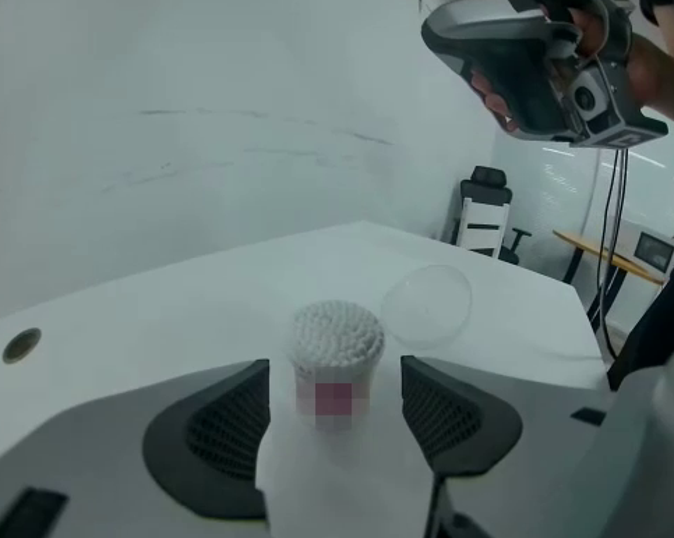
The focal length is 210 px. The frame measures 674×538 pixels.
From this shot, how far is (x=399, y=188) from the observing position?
3.658 feet

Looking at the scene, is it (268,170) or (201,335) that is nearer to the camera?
(201,335)

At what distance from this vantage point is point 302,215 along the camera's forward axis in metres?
0.731

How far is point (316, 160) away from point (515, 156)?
2.108 metres

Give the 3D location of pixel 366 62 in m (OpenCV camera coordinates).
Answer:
(0.121, -0.850, 0.637)

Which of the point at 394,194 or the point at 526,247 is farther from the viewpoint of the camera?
the point at 526,247

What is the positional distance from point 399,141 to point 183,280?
3.694 feet

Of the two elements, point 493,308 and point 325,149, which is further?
point 325,149

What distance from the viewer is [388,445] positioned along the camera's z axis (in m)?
0.123

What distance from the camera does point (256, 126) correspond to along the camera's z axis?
50.1 centimetres

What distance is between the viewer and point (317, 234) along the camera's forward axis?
0.515 metres

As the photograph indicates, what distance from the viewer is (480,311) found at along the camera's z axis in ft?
0.887

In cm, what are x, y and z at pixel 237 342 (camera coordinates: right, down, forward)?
(-10.0, 7.5, 19.8)

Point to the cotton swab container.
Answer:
[337, 365]

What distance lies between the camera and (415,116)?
3.240 feet

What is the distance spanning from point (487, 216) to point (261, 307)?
1.052 meters

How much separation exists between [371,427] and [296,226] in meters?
0.676

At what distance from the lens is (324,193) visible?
2.511 ft
